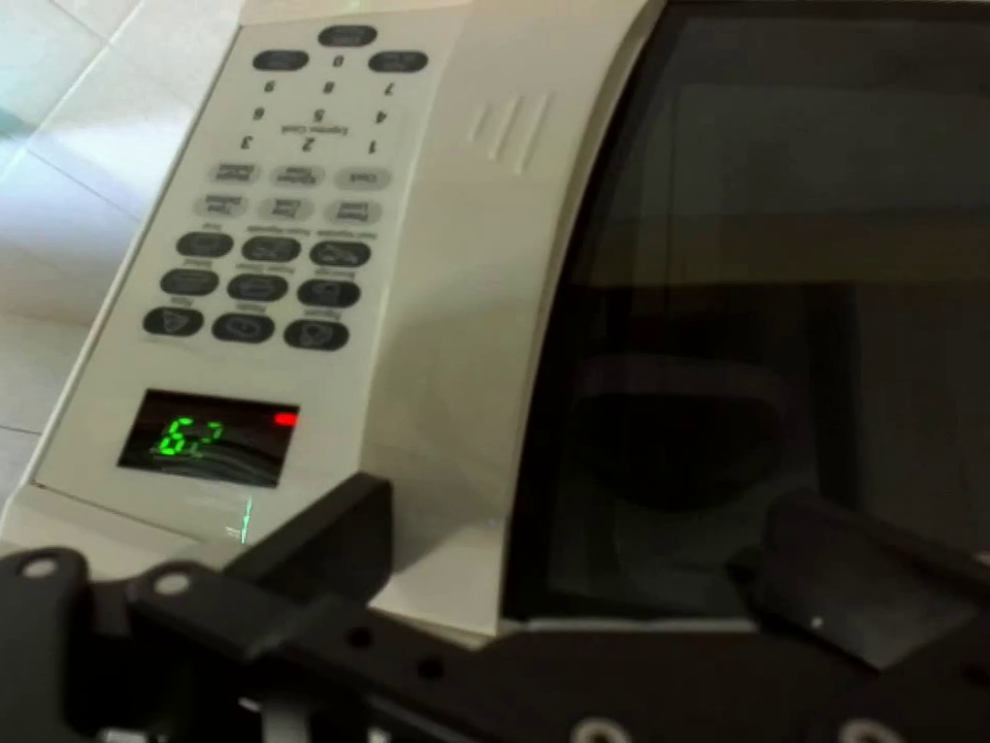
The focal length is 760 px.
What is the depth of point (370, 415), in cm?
15.1
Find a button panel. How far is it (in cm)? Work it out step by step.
Pixel: (276, 247)
Opposite edges: (242, 248), (301, 248)
Size in the image = 301 - 242 = 59 px
True size: about 1.5 cm
Distance from the camera = focal length * true size / size in the image = 760 * 1.5 / 59 = 19.3 cm
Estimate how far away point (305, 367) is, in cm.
17.2
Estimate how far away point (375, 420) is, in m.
0.150
